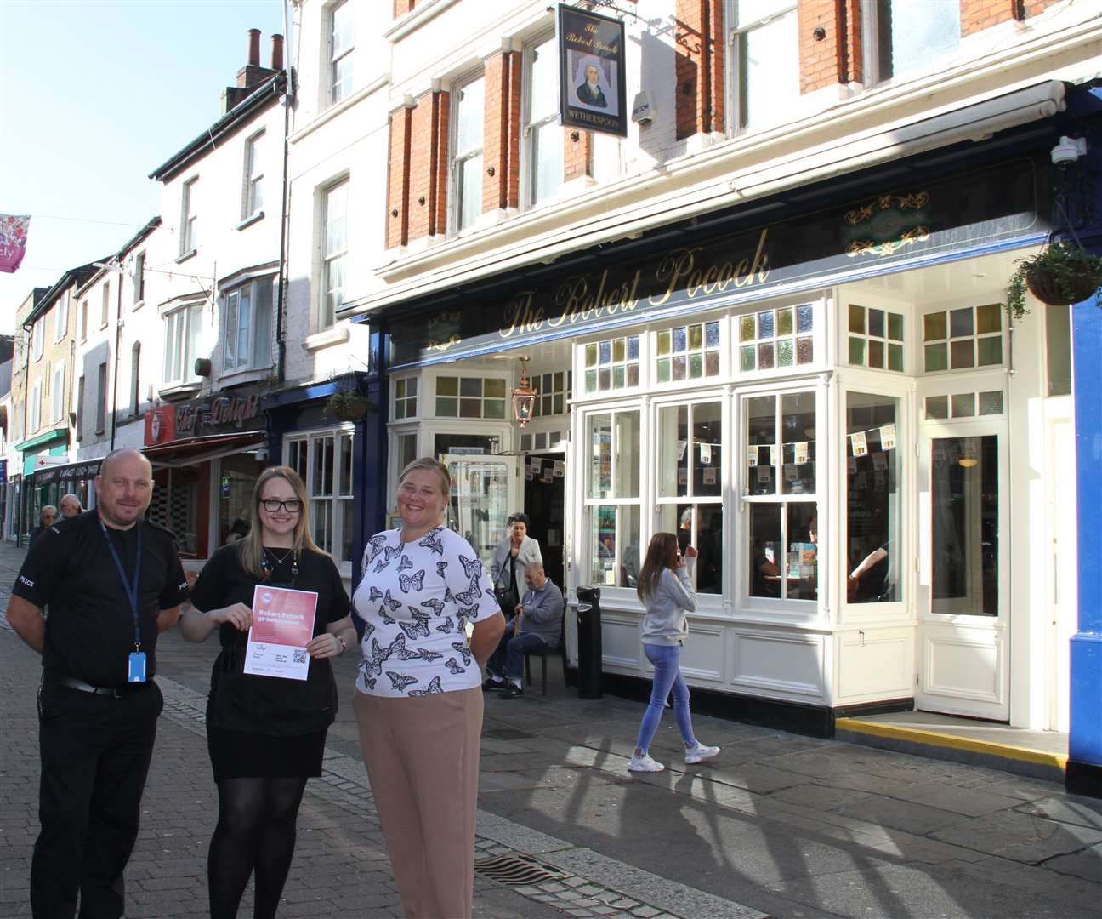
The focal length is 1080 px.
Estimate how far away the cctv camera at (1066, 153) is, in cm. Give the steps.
Edge pixels: (1050, 151), (1087, 151)
Physical span ≈ 22.4 cm
Span in the image = 1087 − 1050 = 37 px
Depth = focal length × physical span / span in the image = 1080 × 22.4 / 37 = 653.8 cm
